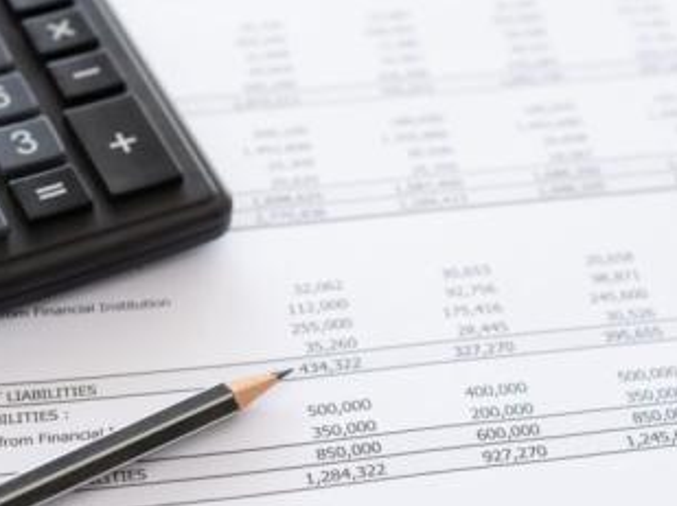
Depth to the minus key seen at (x=86, y=77), please. (in m) Answer: 0.418 m
